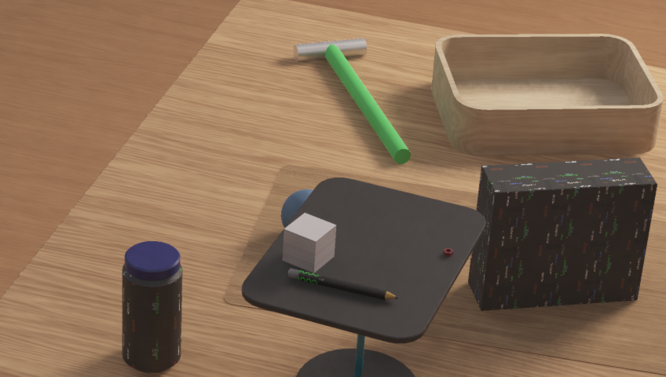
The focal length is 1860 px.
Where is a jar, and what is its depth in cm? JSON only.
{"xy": [151, 306], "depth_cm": 209.2}
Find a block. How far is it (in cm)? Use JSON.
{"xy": [309, 243], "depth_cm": 198.8}
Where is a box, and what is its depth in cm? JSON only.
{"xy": [561, 233], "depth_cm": 225.2}
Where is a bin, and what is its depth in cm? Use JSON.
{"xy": [545, 83], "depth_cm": 281.1}
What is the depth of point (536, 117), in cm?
259.6
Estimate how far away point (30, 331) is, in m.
2.20
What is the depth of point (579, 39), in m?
2.79
